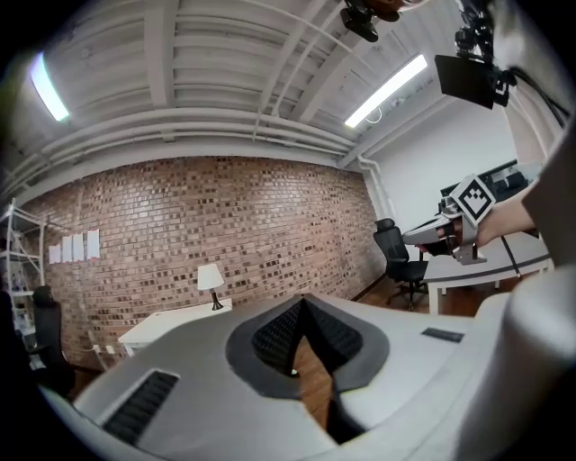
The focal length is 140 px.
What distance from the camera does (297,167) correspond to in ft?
6.32

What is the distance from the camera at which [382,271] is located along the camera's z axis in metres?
2.39

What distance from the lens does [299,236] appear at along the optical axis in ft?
5.50

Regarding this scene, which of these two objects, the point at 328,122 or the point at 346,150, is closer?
the point at 328,122

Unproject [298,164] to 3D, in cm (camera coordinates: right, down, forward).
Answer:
(4.0, -96.8, 194.5)

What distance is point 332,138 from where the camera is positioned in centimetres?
174.8

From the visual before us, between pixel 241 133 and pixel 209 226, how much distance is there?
1128 millimetres

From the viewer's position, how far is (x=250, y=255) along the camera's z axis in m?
1.35

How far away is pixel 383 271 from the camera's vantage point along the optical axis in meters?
2.40

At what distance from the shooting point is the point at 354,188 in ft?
8.19

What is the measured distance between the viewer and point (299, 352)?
3.633ft

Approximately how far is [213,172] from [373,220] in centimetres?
285.0

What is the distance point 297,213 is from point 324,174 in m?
0.96

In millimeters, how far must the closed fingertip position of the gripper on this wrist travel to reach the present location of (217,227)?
1394

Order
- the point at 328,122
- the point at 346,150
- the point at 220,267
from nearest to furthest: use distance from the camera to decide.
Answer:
the point at 220,267 → the point at 328,122 → the point at 346,150

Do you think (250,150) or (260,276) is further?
(250,150)

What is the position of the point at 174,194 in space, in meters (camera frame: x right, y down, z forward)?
(-1.243, -0.338, 1.091)

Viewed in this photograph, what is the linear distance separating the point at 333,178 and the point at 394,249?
59.14 inches

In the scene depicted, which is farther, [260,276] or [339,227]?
[339,227]

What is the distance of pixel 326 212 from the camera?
197.6 cm

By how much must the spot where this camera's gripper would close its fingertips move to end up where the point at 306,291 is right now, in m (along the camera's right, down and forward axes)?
(0.122, 0.715, 1.437)

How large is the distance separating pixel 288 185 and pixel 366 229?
5.486 feet

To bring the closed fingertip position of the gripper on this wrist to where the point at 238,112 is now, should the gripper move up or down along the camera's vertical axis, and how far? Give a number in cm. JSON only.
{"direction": "up", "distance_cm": 122.6}

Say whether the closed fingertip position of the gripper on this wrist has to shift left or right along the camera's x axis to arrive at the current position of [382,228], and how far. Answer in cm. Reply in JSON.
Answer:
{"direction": "right", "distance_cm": 120.8}

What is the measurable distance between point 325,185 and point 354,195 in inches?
28.23

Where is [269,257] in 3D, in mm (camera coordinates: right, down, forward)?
(-285, 319, 1442)

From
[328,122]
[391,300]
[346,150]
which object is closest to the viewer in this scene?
[391,300]
